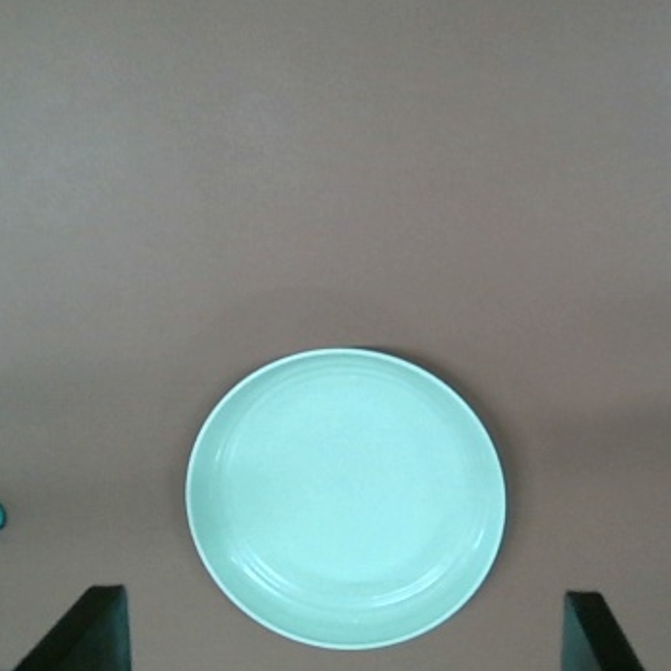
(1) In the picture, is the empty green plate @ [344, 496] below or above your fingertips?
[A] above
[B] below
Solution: [A]
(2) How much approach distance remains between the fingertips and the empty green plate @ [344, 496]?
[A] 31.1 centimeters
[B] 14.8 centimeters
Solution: [A]
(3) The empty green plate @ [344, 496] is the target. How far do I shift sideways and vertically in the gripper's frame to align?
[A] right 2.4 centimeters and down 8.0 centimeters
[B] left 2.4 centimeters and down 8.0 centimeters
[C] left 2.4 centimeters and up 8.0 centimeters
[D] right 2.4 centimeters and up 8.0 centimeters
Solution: [B]
